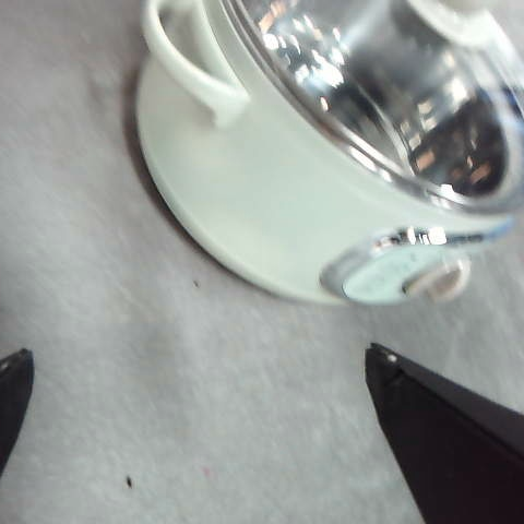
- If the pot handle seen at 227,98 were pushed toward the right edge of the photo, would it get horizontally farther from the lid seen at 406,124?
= no
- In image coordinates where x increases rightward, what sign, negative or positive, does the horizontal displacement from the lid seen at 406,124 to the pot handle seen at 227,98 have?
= negative
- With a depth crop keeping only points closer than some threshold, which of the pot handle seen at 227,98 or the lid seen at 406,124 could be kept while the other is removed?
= the pot handle
